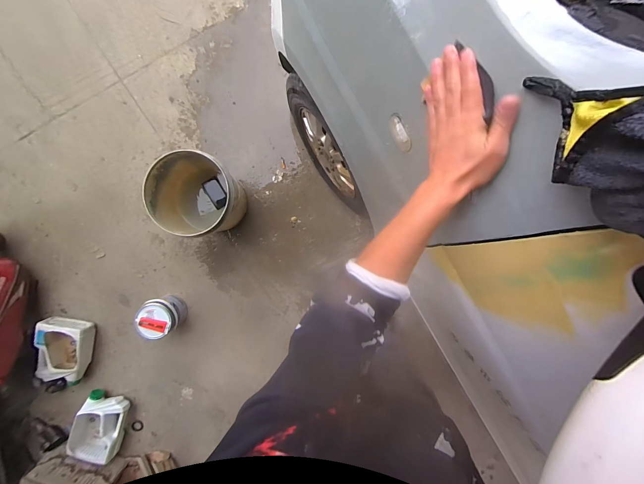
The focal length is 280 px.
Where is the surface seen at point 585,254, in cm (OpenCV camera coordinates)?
(28.0, 1.3, 29.7)

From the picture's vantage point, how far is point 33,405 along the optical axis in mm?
1279

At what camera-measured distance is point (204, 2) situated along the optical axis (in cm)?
131.9

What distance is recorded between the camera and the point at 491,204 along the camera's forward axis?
36.6 cm

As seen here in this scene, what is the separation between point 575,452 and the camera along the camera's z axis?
22.4cm

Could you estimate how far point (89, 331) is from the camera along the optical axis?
4.182 ft

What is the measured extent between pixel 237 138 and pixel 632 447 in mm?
1449

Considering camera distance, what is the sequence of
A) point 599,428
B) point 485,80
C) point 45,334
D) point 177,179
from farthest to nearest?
point 45,334 > point 177,179 > point 485,80 > point 599,428

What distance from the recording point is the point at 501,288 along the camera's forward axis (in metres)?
0.429

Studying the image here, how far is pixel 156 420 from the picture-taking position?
1.388 meters

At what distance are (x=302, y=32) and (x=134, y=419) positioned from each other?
5.733 ft

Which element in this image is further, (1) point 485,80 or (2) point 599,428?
(1) point 485,80

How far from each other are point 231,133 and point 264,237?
521 mm

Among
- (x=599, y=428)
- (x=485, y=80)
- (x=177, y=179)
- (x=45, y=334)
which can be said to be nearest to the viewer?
(x=599, y=428)

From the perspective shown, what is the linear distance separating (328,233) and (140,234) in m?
0.889

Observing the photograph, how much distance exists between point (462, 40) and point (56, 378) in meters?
1.846

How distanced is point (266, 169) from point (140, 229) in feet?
2.142

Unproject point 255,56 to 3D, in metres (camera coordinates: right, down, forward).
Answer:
(-0.327, -0.910, 1.370)

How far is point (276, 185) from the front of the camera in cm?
134.8

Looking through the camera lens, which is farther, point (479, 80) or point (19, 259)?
point (19, 259)

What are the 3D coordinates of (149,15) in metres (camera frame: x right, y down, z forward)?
(-0.805, -1.056, 1.302)

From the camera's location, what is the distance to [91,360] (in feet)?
4.428

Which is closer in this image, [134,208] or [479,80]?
[479,80]
